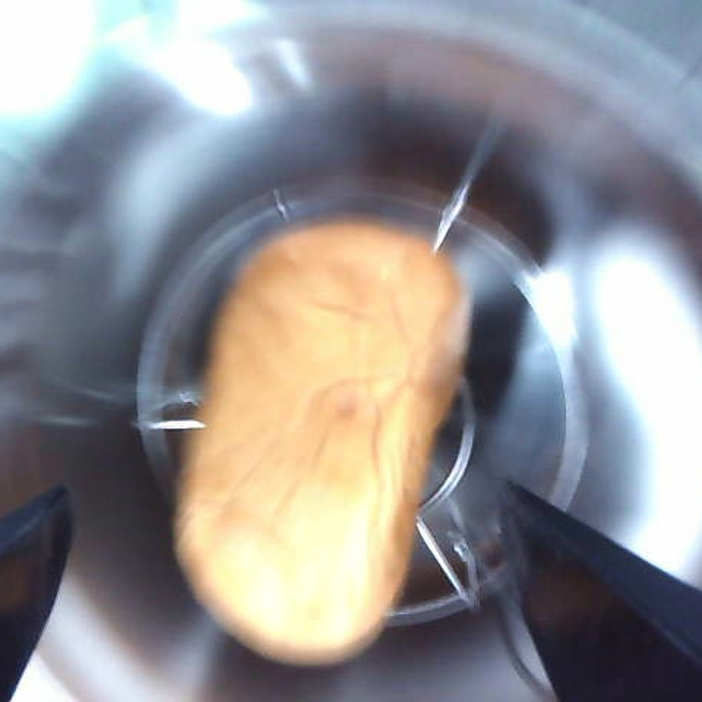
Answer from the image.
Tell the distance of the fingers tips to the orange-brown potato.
It measures 1.8 centimetres.
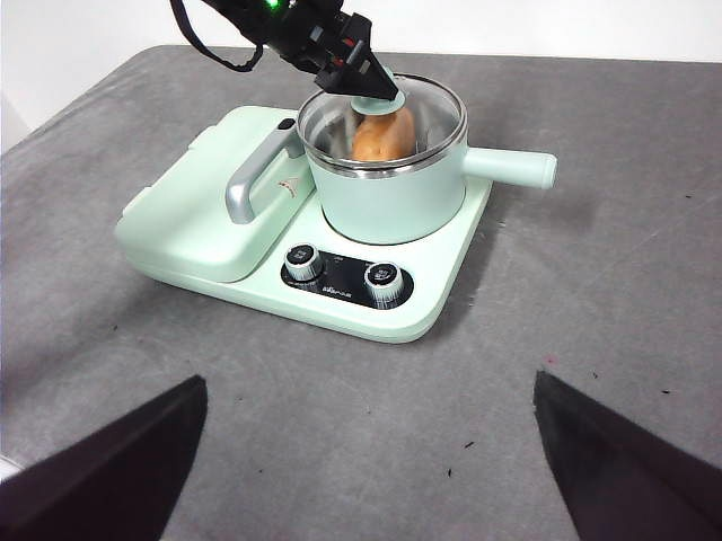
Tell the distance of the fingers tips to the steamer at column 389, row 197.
It measures 33.7 centimetres.
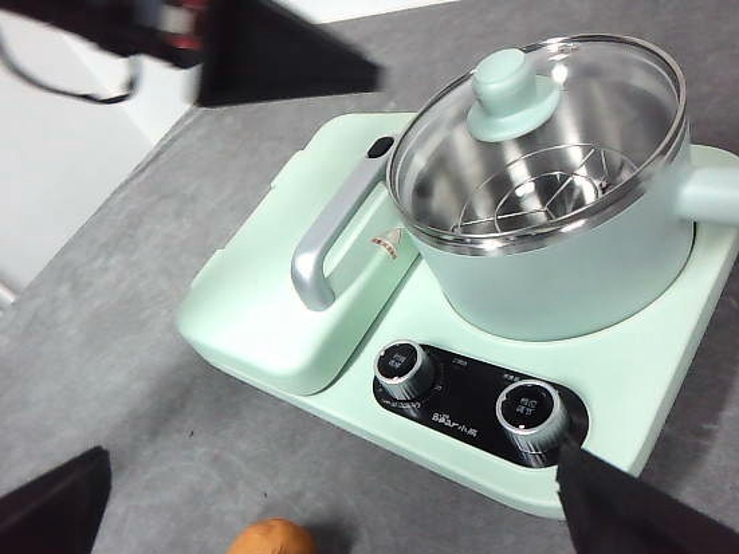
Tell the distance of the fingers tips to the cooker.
It measures 21.5 centimetres.
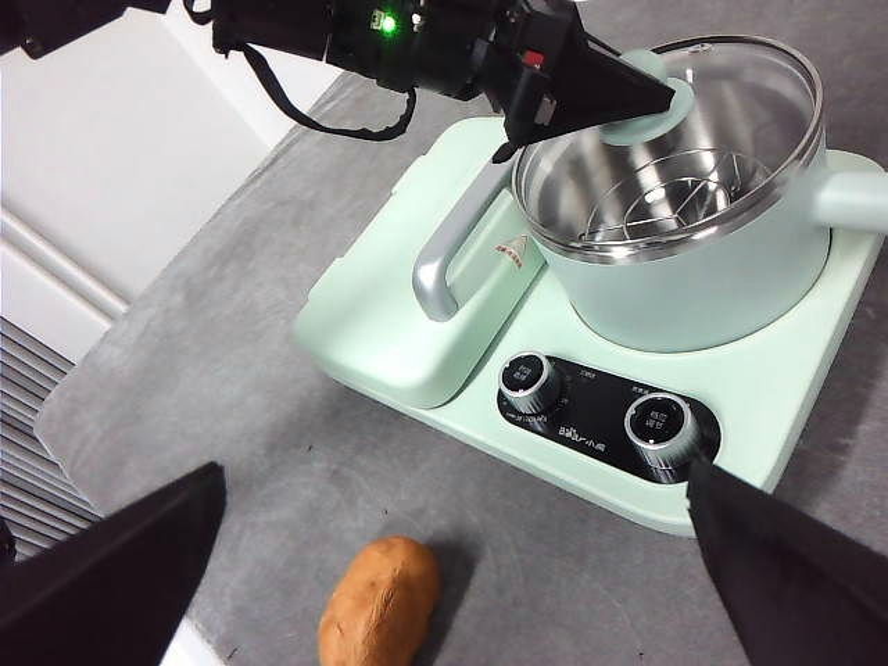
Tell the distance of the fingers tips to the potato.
It measures 26.5 centimetres.
